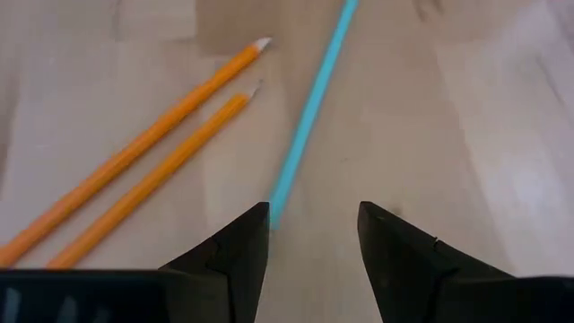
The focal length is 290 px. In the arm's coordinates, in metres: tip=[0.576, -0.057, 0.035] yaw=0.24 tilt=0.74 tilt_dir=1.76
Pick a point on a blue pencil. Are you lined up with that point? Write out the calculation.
Blue pencil: at (280, 196)
Spot straight below the gripper: (308, 228)
Error right in the image ≈ -0.014 m
Error up in the image ≈ 0.015 m
Image right, in the arm's axes = (cos(yaw), sin(yaw)) = (cos(0.24), sin(0.24)) = (0.971, 0.238)
Image up, in the arm's axes = (-sin(yaw), cos(yaw)) = (-0.238, 0.971)
Move = error right * image right + error up * image up = -0.014 * (0.971, 0.238) + 0.015 * (-0.238, 0.971) = (-0.017, 0.011) m
New position = tip + move = (0.576, -0.057) + (-0.017, 0.011) = (0.559, -0.046) m
Length of the move = sqrt((-0.017)^2 + 0.011^2) = 0.02025 m
Lined up (within 0.02 m)? 0.02025 >= 0.02, so no
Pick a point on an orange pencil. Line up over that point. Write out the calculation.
Orange pencil: at (74, 198)
Spot straight below the gripper: (308, 228)
Error right in the image ≈ -0.107 m
Error up in the image ≈ 0.012 m
Image right, in the arm's axes = (cos(yaw), sin(yaw)) = (cos(0.24), sin(0.24)) = (0.971, 0.238)
Image up, in the arm's axes = (-sin(yaw), cos(yaw)) = (-0.238, 0.971)
Move = error right * image right + error up * image up = -0.107 * (0.971, 0.238) + 0.012 * (-0.238, 0.971) = (-0.107, -0.014) m
New position = tip + move = (0.576, -0.057) + (-0.107, -0.014) = (0.469, -0.071) m
Length of the move = sqrt((-0.107)^2 + (-0.014)^2) = 0.108 m
Already lined up (within 0.02 m)? 0.108 >= 0.02, so no
